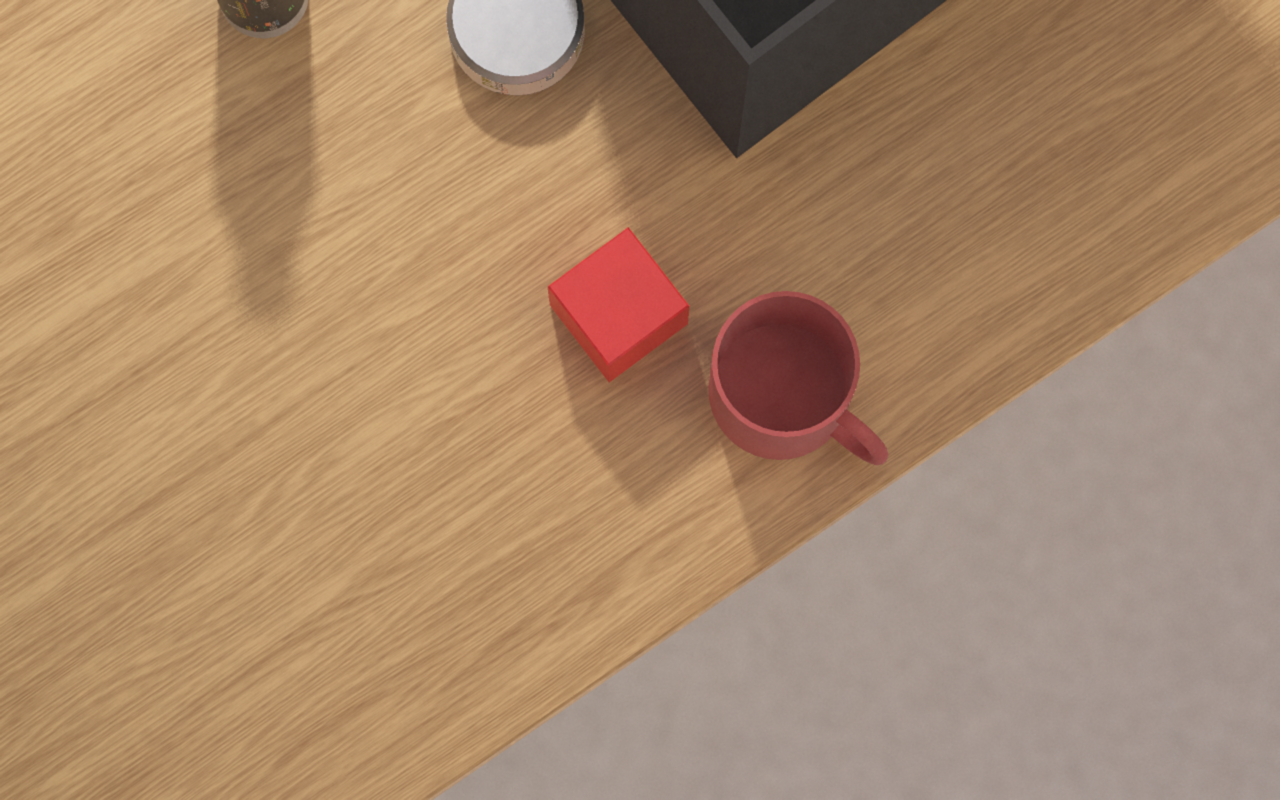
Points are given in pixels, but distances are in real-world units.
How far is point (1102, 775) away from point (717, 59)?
121.1cm

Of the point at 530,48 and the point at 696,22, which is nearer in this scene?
the point at 696,22

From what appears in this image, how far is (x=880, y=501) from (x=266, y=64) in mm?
1054

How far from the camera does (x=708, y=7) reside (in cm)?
179.9

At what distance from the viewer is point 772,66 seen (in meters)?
1.84

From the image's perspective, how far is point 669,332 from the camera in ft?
6.47

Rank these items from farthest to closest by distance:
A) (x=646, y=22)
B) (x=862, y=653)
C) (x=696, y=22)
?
(x=862, y=653), (x=646, y=22), (x=696, y=22)

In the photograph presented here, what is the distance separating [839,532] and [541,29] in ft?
3.35

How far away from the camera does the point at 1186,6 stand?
2.03 metres

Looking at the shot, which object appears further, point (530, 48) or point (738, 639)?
point (738, 639)

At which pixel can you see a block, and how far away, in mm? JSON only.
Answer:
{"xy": [618, 304], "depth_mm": 1933}

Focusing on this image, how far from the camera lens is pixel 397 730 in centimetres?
195.2

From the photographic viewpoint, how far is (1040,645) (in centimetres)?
290.2

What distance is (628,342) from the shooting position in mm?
1929

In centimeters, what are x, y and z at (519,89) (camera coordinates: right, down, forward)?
(-7.4, -19.2, 199.8)

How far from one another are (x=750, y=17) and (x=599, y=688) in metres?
1.01

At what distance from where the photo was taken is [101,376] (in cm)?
198.7

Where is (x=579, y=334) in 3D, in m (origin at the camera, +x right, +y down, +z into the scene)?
(-0.037, -0.040, 1.953)
